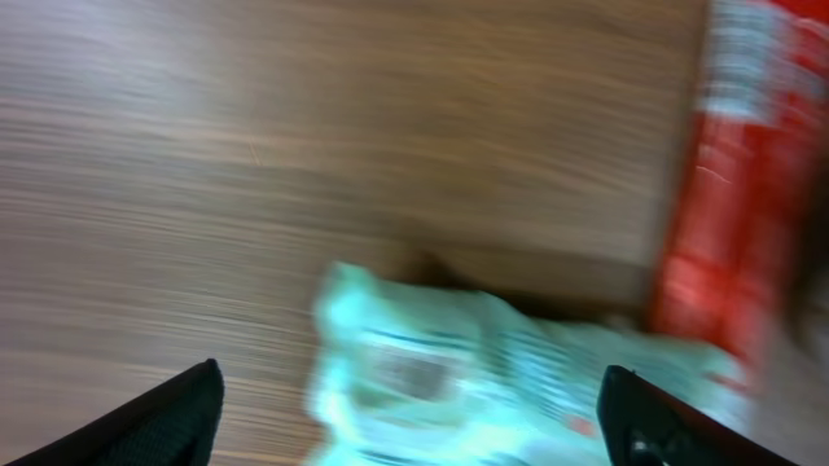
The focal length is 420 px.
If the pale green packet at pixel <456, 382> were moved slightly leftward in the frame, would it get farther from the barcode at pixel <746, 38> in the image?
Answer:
yes
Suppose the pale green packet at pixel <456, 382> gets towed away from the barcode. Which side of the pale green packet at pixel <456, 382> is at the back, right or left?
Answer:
right
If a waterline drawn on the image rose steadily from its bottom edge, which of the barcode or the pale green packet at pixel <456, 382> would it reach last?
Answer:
the barcode
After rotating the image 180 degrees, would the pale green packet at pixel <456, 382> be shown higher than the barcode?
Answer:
yes
